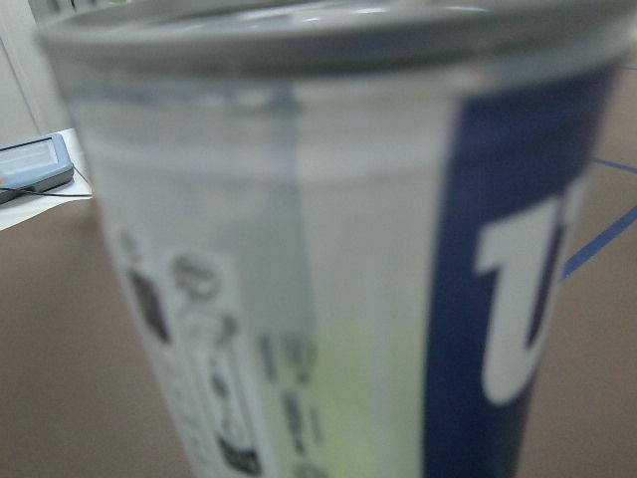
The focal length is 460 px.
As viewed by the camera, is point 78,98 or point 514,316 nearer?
point 514,316

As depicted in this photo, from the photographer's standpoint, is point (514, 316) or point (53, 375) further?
point (53, 375)

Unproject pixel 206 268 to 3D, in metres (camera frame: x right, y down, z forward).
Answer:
(-0.053, 0.013, 0.220)

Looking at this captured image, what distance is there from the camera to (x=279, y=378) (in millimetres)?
198

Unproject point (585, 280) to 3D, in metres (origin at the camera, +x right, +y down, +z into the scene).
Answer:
(0.192, 0.028, 0.332)

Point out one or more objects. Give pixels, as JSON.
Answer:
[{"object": "can wall", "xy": [300, 250]}]

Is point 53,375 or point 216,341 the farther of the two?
point 53,375

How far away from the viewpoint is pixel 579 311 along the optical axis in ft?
1.005

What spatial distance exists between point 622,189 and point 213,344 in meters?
0.415

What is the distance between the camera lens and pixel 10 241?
0.441m

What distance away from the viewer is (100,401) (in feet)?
0.897

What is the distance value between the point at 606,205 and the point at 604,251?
7.9 cm

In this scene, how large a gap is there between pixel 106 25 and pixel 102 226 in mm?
210

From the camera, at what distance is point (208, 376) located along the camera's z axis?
0.212 meters

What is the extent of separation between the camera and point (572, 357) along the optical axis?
0.900 feet

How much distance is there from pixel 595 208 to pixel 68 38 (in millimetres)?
441

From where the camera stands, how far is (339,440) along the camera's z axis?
18.8 cm

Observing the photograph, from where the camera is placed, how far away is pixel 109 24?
0.301 metres
